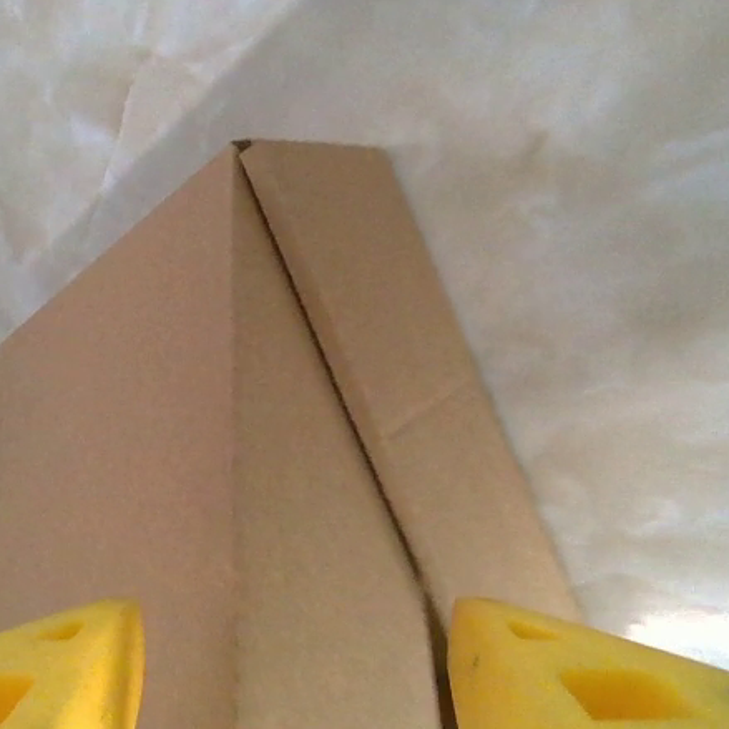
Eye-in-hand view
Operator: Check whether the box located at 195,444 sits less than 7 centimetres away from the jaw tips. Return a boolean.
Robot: true
